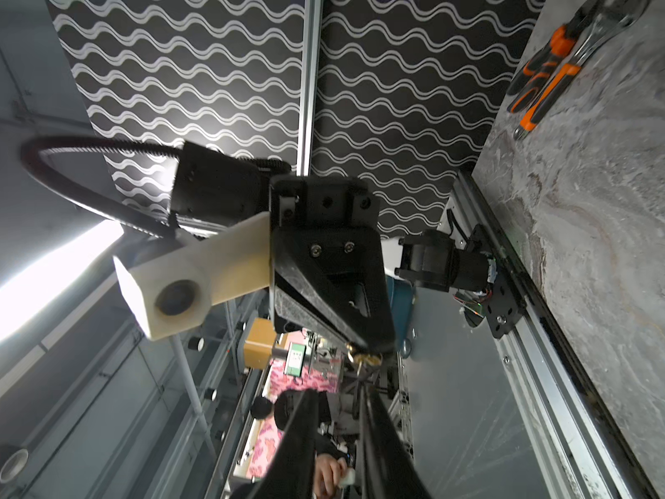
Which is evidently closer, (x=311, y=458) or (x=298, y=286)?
(x=311, y=458)

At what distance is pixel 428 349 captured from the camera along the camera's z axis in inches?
28.13

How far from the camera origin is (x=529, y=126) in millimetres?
411

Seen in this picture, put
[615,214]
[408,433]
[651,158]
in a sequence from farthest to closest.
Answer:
[408,433]
[615,214]
[651,158]

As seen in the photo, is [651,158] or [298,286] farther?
[651,158]

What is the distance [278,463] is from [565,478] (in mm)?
365

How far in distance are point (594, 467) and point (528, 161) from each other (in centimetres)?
35.8

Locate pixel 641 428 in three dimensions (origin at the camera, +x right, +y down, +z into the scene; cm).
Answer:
(24.8, 13.3, 21.7)

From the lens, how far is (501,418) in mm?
384

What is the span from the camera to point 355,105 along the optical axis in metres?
0.63

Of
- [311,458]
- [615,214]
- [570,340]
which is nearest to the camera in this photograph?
[311,458]

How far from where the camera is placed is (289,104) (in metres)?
0.64

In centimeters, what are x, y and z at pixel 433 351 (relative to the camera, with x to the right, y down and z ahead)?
(24.8, 23.1, 67.9)

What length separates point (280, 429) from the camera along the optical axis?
1190mm

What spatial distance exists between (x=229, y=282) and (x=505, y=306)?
39.7 cm

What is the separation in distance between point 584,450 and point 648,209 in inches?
8.48

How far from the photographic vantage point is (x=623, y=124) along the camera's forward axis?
0.881ft

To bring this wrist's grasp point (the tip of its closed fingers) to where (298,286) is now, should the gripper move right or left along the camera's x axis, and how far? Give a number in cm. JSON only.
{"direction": "left", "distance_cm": 2.3}

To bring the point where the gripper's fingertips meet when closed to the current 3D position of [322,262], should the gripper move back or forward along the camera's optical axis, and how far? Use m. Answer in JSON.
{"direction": "forward", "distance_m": 0.070}

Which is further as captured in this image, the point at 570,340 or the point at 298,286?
the point at 570,340

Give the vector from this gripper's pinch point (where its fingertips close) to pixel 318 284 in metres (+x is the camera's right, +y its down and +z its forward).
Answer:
(-0.011, -0.032, 0.051)

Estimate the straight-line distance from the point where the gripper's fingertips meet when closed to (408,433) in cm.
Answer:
81.9

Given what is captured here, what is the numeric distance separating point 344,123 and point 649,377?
24.30 inches

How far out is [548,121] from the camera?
382mm

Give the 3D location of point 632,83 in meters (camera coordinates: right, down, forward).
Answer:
(0.300, -0.154, 0.265)

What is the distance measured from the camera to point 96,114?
2.394ft

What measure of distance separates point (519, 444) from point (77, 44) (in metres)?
1.09
